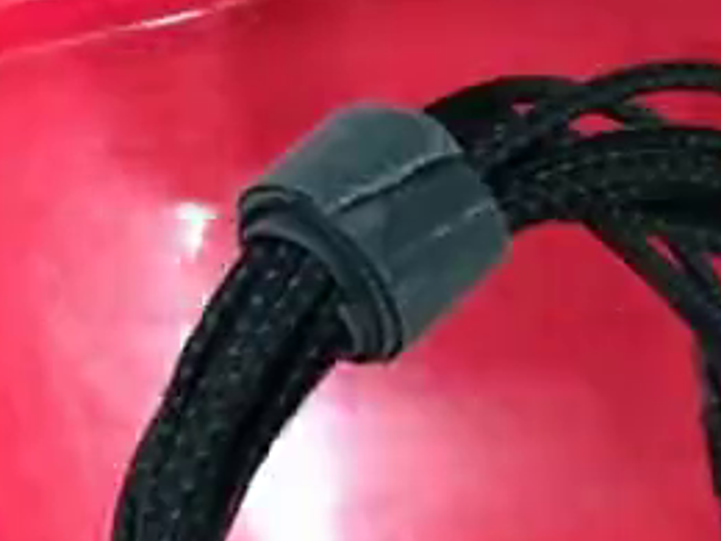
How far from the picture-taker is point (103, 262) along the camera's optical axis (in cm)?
30.1

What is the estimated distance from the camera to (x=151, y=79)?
29.0 cm

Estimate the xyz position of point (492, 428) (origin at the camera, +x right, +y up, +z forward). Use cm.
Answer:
(3.7, -4.6, 31.9)

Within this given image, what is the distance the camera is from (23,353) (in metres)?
0.306

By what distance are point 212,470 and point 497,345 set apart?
185mm

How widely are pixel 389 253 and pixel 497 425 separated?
0.187 m

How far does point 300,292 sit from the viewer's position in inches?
5.59

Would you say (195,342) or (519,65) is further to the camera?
(519,65)

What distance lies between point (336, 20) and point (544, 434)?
0.132 metres

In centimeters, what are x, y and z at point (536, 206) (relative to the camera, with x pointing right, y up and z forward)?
(2.5, 0.9, 15.8)

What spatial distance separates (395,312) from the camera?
0.467 ft

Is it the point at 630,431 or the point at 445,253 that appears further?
the point at 630,431

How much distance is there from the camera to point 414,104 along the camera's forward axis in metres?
0.296

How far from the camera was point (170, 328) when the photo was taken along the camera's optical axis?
307 mm

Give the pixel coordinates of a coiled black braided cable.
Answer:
(228, 387)

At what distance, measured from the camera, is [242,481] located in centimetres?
14.2
